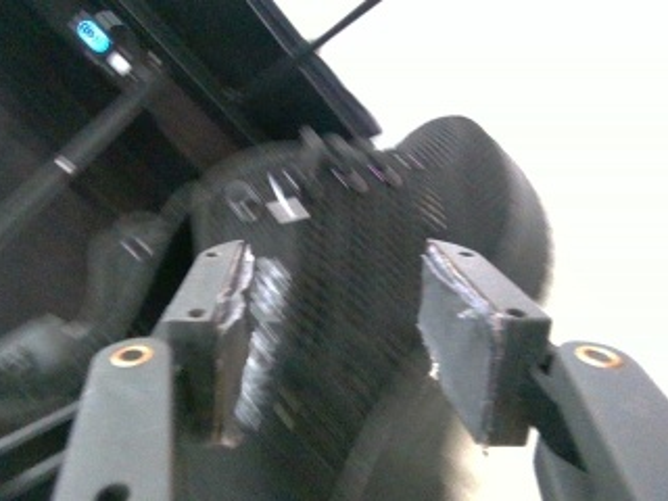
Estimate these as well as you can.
what is distance of pixel (x=7, y=46) to the camera
About 111.4 cm
Compare the depth of pixel (x=53, y=82) and pixel (x=581, y=57); which is closer to the camera?
Pixel (x=581, y=57)
Please tell me the depth of pixel (x=49, y=149) as seen from the camera.
About 116.5 cm
distance from camera to pixel (x=59, y=142)?
About 118.4 cm
Can you tell me which is farther away, pixel (x=80, y=287) or pixel (x=575, y=153)?
Pixel (x=80, y=287)
